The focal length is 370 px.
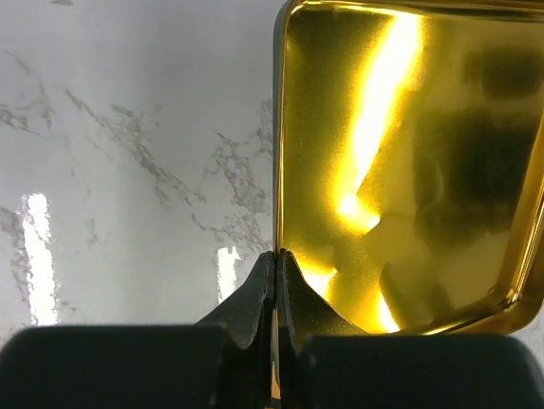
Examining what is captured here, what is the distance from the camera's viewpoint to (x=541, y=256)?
0.213 meters

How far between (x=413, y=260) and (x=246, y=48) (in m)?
0.200

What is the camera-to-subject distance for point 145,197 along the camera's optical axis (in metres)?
0.272

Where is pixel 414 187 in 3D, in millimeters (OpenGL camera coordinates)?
(70, 8, -182)

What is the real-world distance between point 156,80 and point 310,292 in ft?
0.724

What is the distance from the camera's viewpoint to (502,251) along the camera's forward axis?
21.2cm

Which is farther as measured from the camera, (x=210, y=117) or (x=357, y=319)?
(x=210, y=117)

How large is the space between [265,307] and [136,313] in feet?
0.725

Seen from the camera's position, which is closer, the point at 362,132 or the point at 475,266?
the point at 362,132

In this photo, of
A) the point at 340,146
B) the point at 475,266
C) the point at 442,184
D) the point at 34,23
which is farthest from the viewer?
the point at 34,23

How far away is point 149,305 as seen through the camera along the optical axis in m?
0.282

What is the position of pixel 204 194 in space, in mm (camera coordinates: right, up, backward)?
(-52, 8, -289)

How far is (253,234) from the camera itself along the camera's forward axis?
309mm

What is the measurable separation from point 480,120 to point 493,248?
76mm

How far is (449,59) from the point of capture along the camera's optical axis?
0.557 feet

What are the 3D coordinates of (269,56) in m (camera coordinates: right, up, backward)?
(-0.002, 0.117, -0.296)

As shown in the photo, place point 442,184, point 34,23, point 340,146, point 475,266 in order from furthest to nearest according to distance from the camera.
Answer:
point 34,23
point 475,266
point 442,184
point 340,146

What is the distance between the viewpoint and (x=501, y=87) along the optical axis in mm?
182

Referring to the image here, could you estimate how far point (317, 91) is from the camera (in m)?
0.154

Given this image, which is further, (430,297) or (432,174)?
(430,297)

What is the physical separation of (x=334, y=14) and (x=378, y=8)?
0.021 meters

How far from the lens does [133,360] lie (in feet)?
0.105

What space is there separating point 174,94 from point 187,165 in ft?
0.168
